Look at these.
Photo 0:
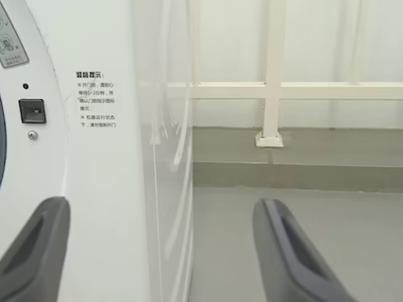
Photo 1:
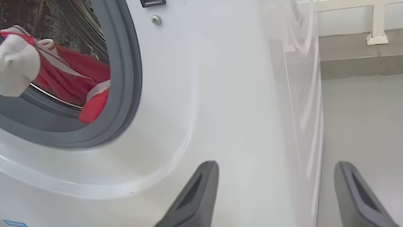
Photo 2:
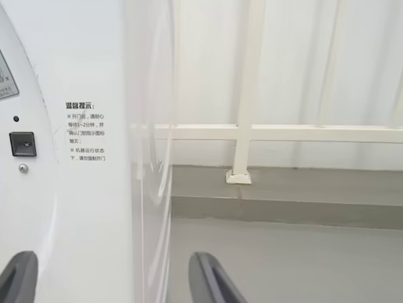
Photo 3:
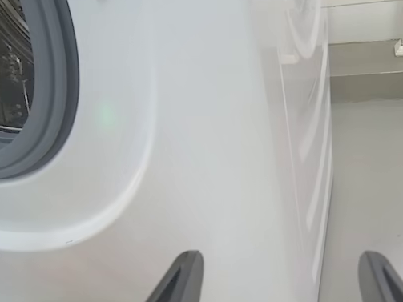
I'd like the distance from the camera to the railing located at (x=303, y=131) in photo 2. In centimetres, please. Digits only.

106.5

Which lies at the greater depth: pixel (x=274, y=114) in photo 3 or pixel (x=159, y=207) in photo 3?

pixel (x=159, y=207) in photo 3

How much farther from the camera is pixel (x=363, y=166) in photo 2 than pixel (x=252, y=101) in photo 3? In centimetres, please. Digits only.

96.4

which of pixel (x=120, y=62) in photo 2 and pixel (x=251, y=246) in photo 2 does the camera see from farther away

pixel (x=251, y=246) in photo 2

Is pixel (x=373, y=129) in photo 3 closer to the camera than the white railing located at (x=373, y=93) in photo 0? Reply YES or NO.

YES

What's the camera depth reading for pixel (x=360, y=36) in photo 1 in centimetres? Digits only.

90.1

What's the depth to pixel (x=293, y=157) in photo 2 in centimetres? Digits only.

119.3

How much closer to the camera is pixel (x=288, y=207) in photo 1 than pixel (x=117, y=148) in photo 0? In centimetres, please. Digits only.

4.9

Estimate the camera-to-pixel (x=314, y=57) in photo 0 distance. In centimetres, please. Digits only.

112.4

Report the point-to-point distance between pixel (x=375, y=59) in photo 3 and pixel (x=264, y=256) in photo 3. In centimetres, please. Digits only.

75.7

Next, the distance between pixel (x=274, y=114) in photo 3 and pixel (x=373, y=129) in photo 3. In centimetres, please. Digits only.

62.4

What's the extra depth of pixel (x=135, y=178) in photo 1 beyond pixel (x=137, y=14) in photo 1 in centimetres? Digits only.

13.4

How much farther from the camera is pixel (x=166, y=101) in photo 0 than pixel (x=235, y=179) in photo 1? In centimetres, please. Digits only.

15.3

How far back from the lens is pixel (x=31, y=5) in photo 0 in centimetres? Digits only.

31.6

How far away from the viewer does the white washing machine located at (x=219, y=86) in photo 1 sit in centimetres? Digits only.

25.2

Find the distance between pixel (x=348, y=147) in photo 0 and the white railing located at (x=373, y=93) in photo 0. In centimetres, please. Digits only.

14.6

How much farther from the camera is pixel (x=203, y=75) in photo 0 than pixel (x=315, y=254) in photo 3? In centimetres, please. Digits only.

68.0

